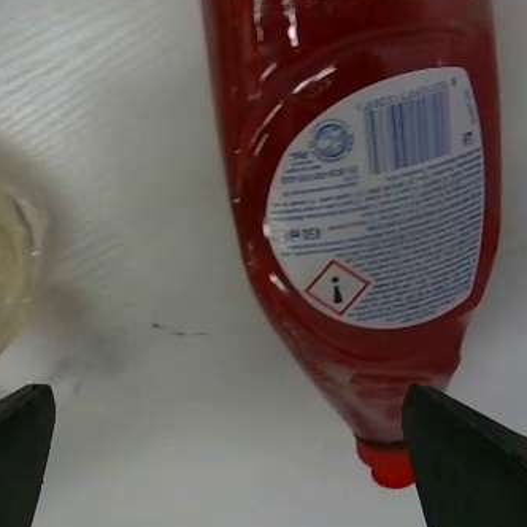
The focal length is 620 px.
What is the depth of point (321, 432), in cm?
29.0
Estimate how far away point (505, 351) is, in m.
0.278
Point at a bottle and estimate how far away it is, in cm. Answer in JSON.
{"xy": [350, 40], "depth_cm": 17.3}
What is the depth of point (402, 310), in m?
0.214
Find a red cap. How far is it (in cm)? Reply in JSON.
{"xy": [389, 464], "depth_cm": 25.4}
